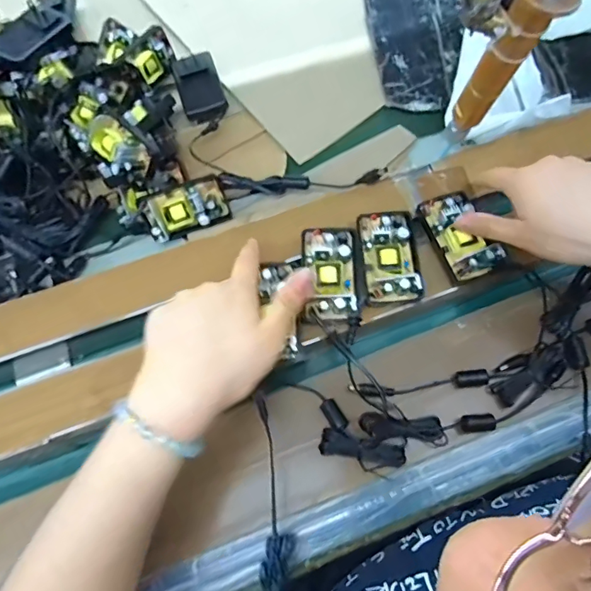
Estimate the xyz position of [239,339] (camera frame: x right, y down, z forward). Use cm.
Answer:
(-3.5, 2.7, 29.5)

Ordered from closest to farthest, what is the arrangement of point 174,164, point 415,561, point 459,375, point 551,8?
point 551,8
point 415,561
point 459,375
point 174,164

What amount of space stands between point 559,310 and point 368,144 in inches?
10.15

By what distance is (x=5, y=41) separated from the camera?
49.5 centimetres

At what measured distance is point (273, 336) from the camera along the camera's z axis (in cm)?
30.4

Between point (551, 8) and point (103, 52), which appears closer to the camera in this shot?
point (551, 8)

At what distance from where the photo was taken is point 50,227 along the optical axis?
48.4 cm

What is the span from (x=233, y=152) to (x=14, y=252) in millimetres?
225

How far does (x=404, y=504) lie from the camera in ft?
1.19

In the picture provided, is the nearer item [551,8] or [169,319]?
[551,8]

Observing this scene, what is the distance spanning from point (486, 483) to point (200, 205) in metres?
0.35

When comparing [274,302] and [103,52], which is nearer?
[274,302]

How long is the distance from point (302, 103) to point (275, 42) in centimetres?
9.7

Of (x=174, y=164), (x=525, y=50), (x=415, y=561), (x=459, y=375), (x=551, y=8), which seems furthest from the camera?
(x=174, y=164)

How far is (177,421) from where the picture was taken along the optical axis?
10.95 inches

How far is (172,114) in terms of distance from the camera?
0.51 meters

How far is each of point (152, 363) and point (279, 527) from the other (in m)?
0.19

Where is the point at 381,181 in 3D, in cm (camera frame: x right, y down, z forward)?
(8.1, -10.7, 42.0)

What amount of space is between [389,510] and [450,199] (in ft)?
0.85

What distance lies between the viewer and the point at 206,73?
519mm

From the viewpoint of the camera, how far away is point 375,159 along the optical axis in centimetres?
47.7

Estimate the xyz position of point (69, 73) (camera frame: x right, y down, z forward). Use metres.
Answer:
(-0.233, -0.231, 0.487)

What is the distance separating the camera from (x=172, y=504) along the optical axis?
47.5cm
